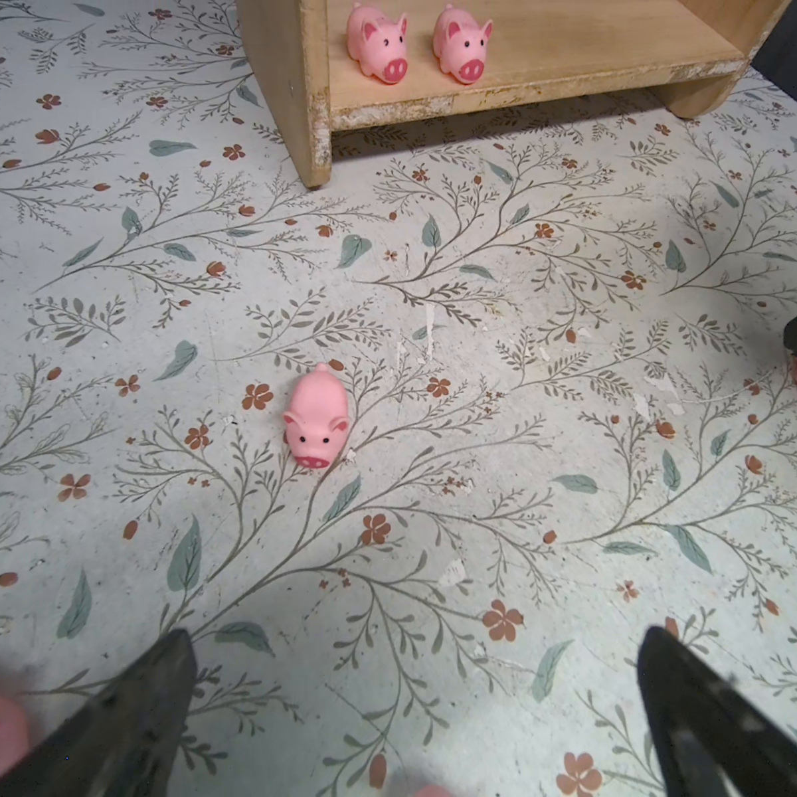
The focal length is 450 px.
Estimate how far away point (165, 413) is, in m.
0.240
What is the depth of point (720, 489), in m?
0.265
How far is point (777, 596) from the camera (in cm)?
24.1
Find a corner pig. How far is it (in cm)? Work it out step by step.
Position in the image: (377, 37)
Edge pixels: (347, 43), (404, 43)
Size in the image = 404 - 347 = 57 px
Real size: about 3.7 cm
Distance from the camera = focal length * real size / size in the image = 450 * 3.7 / 57 = 29.2 cm
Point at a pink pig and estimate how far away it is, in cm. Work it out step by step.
Position in the image: (461, 40)
Edge pixels: (433, 34), (485, 55)
Size in the image = sqrt((485 - 433)^2 + (55 - 34)^2) = 56 px
Real size: about 3.8 cm
Distance from the camera = focal length * real size / size in the image = 450 * 3.8 / 56 = 30.5 cm
